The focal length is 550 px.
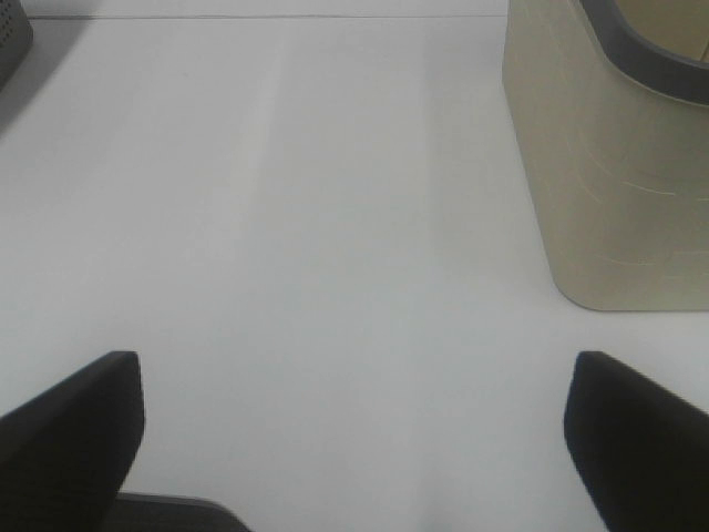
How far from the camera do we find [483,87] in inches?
22.99

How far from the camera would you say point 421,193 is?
488mm

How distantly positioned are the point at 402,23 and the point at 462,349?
0.449m

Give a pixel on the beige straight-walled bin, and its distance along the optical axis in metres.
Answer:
(598, 166), 0.317 metres

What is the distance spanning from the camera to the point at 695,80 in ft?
0.800

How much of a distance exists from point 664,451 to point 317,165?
45.3cm

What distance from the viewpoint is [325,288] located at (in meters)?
0.428

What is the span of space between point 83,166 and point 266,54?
0.243 metres

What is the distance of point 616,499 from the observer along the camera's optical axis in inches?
4.00

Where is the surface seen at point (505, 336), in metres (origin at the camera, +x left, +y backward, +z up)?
(-0.106, -0.391, -0.063)

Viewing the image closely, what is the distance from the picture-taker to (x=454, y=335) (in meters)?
0.395

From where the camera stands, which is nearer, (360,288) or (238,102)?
(360,288)

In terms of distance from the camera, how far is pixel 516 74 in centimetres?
51.4

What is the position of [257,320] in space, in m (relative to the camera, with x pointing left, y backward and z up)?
(0.072, -0.412, -0.055)

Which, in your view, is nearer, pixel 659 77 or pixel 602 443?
pixel 602 443

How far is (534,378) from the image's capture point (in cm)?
37.0

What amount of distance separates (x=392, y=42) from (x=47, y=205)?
0.407 m

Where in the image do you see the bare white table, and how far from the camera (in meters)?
[278, 222], 0.476 meters

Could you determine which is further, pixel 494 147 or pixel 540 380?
pixel 494 147
